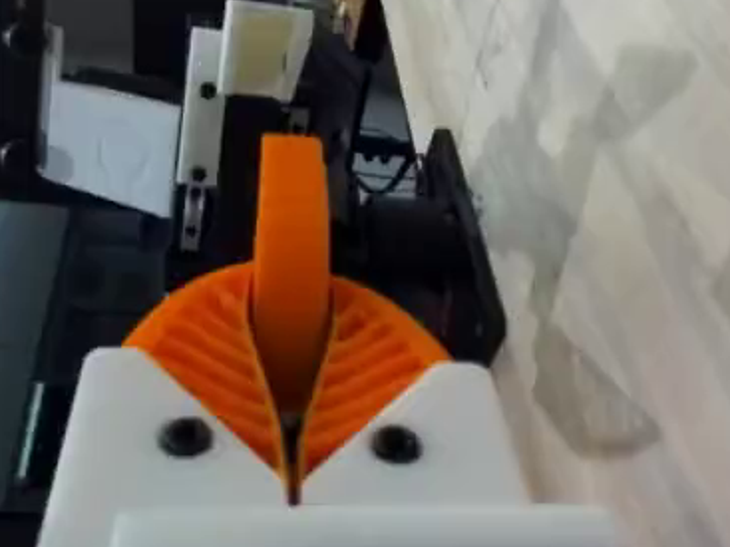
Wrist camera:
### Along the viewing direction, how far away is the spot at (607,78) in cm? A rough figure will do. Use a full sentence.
Seen from the camera, the spot at (607,78) lies at a depth of 36 cm.

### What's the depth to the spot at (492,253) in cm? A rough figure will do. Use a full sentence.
The spot at (492,253) lies at roughly 47 cm from the camera.

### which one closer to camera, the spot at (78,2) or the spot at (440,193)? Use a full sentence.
Measured from the camera, the closer of the spot at (78,2) and the spot at (440,193) is the spot at (440,193).

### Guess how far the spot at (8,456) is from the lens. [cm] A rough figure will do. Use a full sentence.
In camera coordinates, the spot at (8,456) has a depth of 292 cm.

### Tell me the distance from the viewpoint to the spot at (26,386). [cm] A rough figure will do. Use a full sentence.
From the lens, the spot at (26,386) is about 311 cm away.

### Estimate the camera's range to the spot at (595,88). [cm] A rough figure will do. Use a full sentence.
Relative to the camera, the spot at (595,88) sits at a depth of 36 cm.

